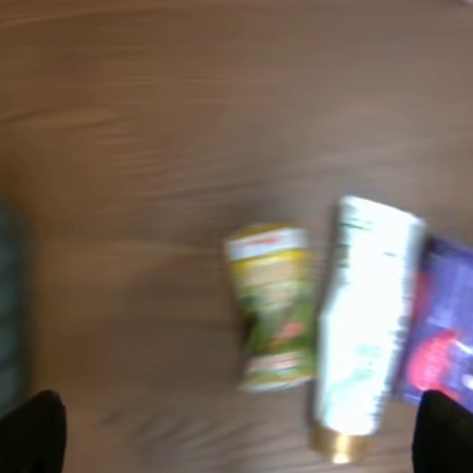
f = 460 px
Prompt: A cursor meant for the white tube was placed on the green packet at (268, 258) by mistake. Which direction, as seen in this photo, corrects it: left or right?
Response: right

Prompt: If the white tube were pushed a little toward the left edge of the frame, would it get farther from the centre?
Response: no

